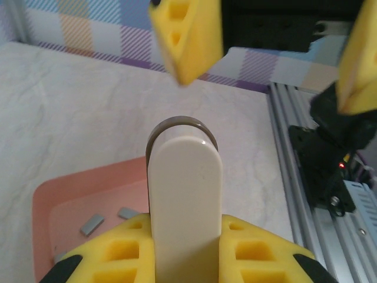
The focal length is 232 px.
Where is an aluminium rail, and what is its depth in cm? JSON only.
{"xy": [284, 159], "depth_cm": 42.2}
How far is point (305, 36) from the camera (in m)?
0.140
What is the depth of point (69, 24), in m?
0.658
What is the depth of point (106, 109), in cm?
46.3
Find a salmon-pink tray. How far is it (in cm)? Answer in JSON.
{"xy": [47, 203], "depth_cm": 28.0}
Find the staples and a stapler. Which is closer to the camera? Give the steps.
Staples: pixel (92, 224), depth ~ 27.6 cm
Stapler: pixel (184, 191), depth ~ 6.7 cm
Compare the depths: 6.7 < 27.6
Closer to the camera: stapler
